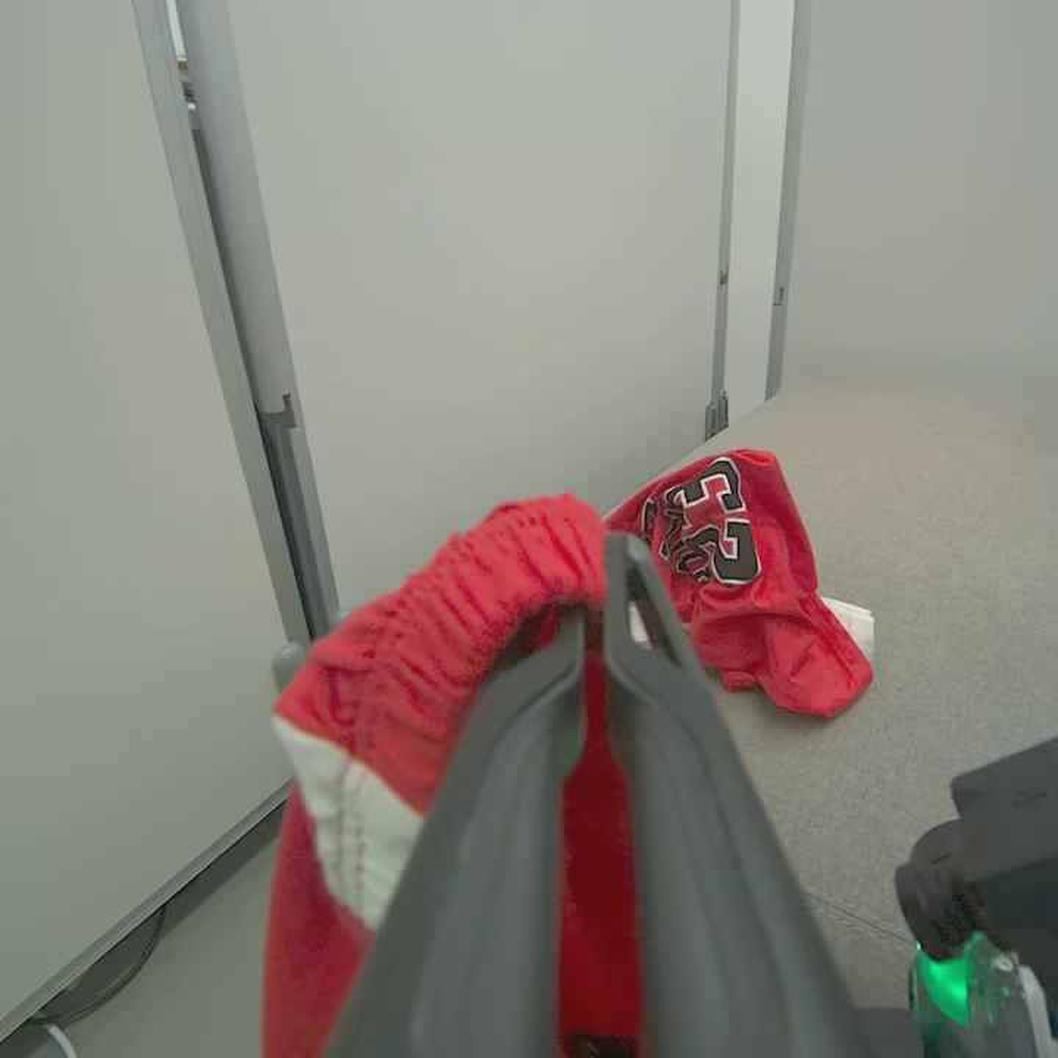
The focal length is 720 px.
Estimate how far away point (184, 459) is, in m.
0.627
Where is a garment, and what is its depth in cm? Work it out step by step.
Position in the image: (711, 516)
Edges: (677, 472), (842, 708)
Size in the image = sqrt((842 - 677)**2 + (708 - 472)**2) = 288 px
True size ~ 19.0 cm
Distance = focal length * true size / size in the image = 720 * 19.0 / 288 = 47.5 cm
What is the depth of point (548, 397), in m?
1.090
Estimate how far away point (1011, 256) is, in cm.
124.9
